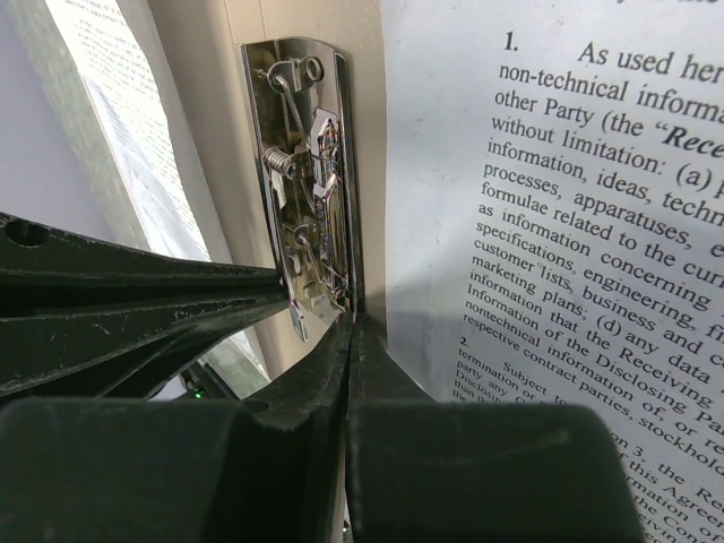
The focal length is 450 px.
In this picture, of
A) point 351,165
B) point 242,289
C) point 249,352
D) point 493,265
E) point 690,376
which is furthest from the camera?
point 249,352

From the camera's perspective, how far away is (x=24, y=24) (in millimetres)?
403

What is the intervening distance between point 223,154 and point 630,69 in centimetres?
15.5

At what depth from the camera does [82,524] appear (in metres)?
0.03

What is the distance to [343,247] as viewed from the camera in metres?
0.13

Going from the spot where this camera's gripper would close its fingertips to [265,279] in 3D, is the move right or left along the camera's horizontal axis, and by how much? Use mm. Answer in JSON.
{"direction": "left", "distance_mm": 32}

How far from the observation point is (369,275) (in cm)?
13.6

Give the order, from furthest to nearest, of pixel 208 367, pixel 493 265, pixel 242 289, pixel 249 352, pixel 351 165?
pixel 208 367, pixel 249 352, pixel 242 289, pixel 351 165, pixel 493 265

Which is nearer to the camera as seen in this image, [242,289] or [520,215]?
[520,215]

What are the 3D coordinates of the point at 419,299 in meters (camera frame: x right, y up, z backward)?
(0.013, -0.008, -0.122)

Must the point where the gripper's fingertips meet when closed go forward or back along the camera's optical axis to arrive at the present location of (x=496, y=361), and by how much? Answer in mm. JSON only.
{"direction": "back", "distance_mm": 41}

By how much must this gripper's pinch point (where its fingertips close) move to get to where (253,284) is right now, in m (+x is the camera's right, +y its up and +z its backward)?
(-0.036, 0.013, -0.006)

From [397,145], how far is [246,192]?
0.10m

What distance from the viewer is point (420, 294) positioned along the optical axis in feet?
0.40

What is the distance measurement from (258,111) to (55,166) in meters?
0.56

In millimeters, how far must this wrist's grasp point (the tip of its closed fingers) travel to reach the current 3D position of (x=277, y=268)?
33

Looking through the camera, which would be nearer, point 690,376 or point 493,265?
point 690,376

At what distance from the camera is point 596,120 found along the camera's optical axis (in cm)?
6.7

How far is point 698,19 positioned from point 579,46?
0.01 m

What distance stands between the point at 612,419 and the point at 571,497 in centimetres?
7.1

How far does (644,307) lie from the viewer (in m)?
0.07

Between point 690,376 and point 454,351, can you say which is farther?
point 454,351

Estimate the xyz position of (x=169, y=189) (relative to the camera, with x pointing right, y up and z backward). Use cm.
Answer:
(-12.0, 4.7, -26.2)

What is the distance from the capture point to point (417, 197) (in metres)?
0.10

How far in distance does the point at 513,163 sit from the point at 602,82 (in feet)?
0.07

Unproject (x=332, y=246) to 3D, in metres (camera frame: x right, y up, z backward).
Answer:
(-0.012, 0.007, -0.136)

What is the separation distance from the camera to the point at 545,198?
0.08 m
